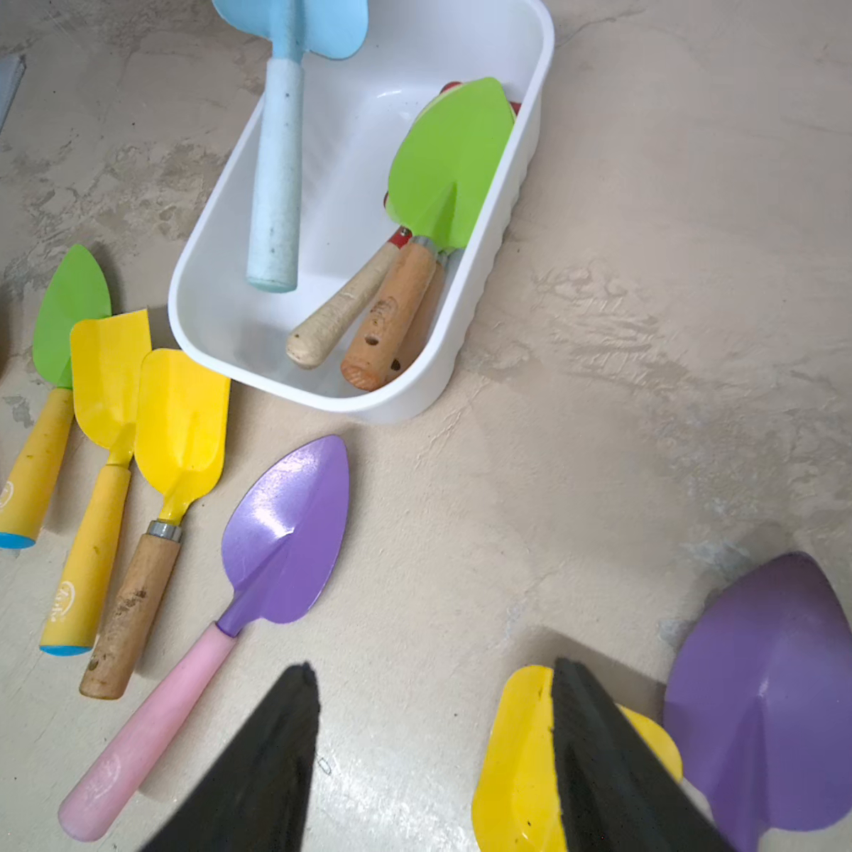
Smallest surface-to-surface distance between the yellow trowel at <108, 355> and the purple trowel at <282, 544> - 45 millimetres
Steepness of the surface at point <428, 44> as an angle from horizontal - 86°
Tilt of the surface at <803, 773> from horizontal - 15°
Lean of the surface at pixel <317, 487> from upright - 74°
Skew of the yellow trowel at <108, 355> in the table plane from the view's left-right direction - 86°
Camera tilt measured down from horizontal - 68°
